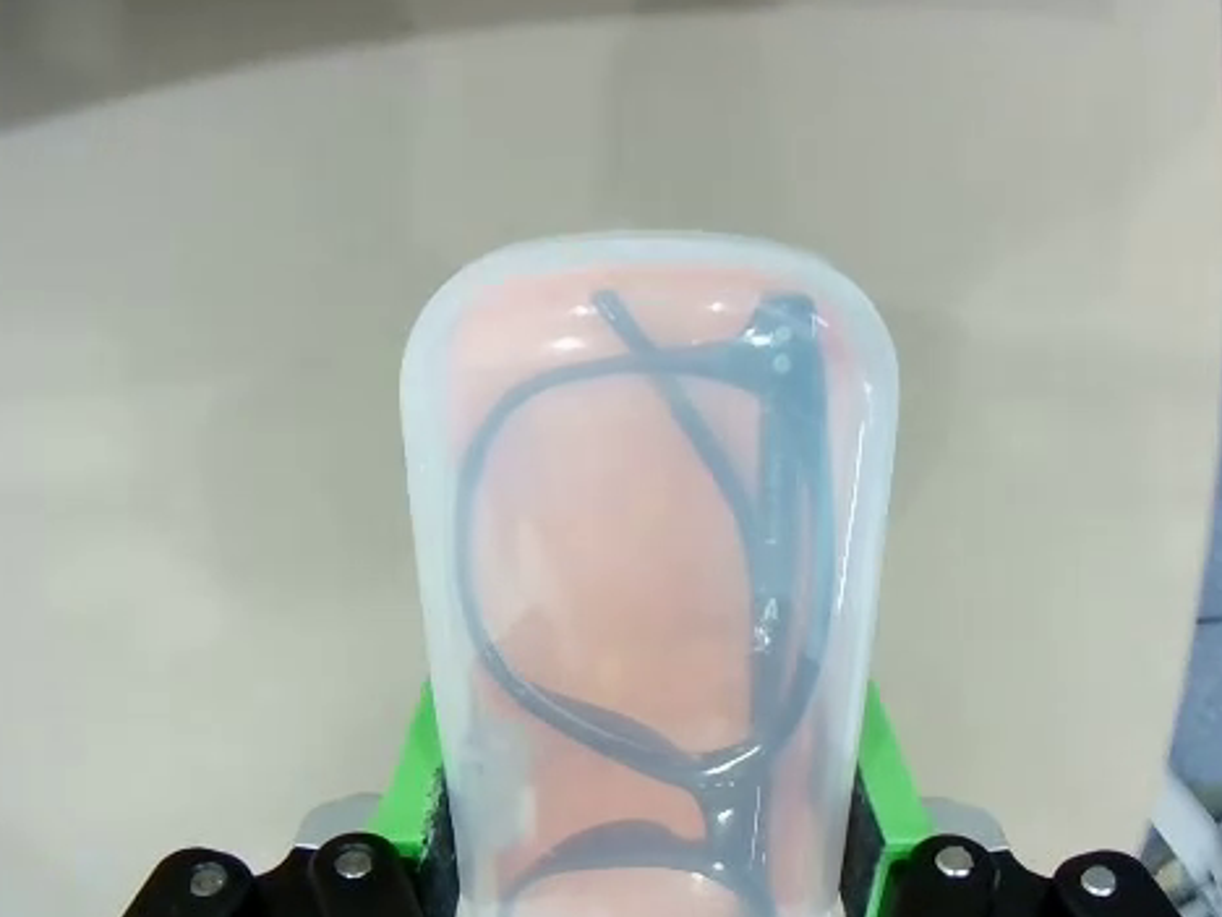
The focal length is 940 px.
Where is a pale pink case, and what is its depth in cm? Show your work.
Location: (622, 476)
Edges: (430, 652), (871, 640)
Span in pixels = sqrt((871 - 430)^2 + (652 - 640)^2) = 441 px
True span: about 5.6 cm
Distance = focal length * true span / span in pixels = 940 * 5.6 / 441 = 11.9 cm
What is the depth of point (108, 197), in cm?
19.9
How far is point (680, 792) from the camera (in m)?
0.12
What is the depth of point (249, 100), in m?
0.20
